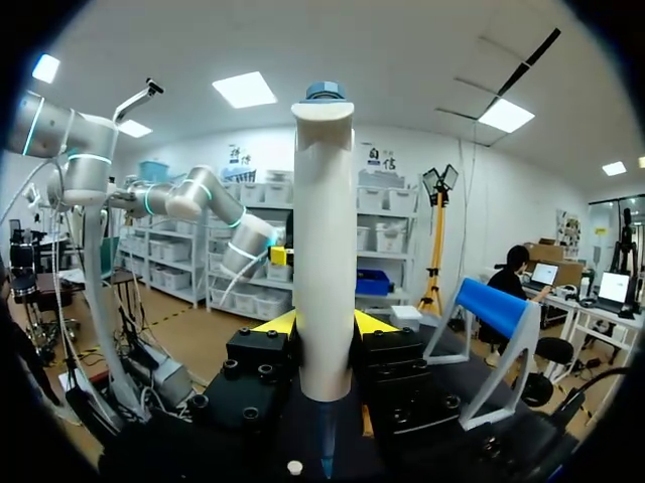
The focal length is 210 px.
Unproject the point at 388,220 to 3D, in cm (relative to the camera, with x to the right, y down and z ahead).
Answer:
(69.7, -16.2, 233.9)

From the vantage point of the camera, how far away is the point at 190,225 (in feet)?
7.491

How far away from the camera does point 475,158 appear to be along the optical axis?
7.877 feet

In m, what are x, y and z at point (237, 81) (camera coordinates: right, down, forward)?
(-0.933, -1.608, 1.639)

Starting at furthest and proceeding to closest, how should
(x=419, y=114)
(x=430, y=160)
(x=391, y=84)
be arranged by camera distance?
(x=430, y=160)
(x=419, y=114)
(x=391, y=84)

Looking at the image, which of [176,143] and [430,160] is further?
[176,143]

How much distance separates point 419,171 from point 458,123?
0.878m

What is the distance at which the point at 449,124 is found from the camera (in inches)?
84.34

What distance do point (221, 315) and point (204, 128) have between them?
9.314 ft

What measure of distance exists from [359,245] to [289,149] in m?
1.631

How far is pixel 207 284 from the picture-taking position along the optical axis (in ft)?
7.413

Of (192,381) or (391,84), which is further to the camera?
(391,84)

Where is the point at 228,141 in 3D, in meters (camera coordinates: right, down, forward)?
(-1.534, -1.461, 2.829)

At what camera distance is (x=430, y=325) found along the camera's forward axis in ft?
2.482

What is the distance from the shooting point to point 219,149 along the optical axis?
9.329 ft

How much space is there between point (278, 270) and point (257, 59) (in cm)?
217.6

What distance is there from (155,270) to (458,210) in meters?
4.422

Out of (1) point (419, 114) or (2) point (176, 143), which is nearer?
(1) point (419, 114)

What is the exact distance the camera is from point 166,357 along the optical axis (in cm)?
79.6

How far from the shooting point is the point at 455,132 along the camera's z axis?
2.294m

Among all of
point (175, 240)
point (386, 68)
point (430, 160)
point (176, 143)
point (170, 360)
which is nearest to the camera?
point (170, 360)

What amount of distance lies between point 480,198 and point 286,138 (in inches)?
112.37

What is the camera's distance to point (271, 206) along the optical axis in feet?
7.183
